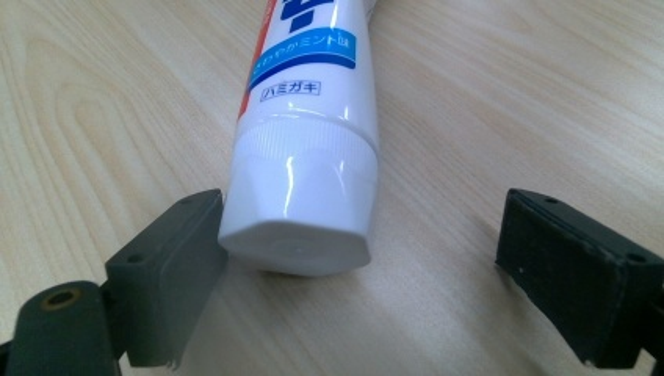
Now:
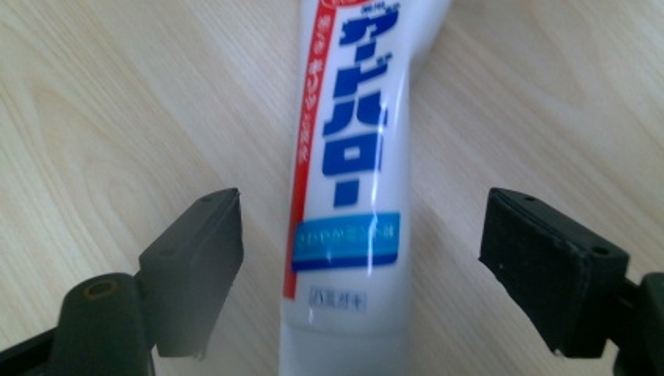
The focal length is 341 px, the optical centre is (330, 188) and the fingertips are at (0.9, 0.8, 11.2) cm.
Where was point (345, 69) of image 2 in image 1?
out of view
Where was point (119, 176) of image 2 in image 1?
[91, 96]
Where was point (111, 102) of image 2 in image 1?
[99, 45]
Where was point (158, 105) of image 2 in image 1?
[142, 46]
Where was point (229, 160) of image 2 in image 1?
[200, 80]
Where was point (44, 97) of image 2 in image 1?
[37, 44]
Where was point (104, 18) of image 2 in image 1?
out of view
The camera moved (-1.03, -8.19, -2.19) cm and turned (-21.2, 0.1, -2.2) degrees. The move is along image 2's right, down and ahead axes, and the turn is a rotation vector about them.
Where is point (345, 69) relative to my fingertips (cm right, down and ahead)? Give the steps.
Same point in image 1: out of view, so can't triangulate
Depth ≈ 10.7 cm
Right of the camera = (x - centre x) · depth / focal length = (345 - 330) · 10.7 / 341 = 0.5 cm
Down from the camera = (y - centre y) · depth / focal length = (69 - 188) · 10.7 / 341 = -3.7 cm
Offset = (right, down, depth) - fingertips = (0.5, -3.7, 10.7) - (0.9, 0.8, 11.2) = (-0.4, -4.5, -0.5) cm
Between the fingers? no
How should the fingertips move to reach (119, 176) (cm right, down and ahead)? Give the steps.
Same point in image 1: (91, 96)
Lens distortion: small
Without the rotation = (91, 96) rotated by (21.2, -0.1, 2.2) degrees = (48, -75)
Shift in y = -75 - 176 = -251 px
Pixels from centre = -75 - 188 = -263 px
Depth = (focal length · move down - pixels from centre · move ahead) / shift = (341 · (-8.19) - (-263) · (-2.19)) / (-251) = (-2792.79 - 575.97) / (-251) = -3368.76 / (-251) = 13.4 cm
Right of the camera = (x - centre x) · depth / focal length = (119 - 330) · 13.4 / 341 = -8.3 cm
Down from the camera = (y - centre y) · depth / focal length = (176 - 188) · 13.4 / 341 = -0.5 cm
Offset = (right, down, depth) - fingertips = (-8.3, -0.5, 13.4) - (0.9, 0.8, 11.2) = (-9.2, -1.3, 2.2) cm
Between the fingers? no
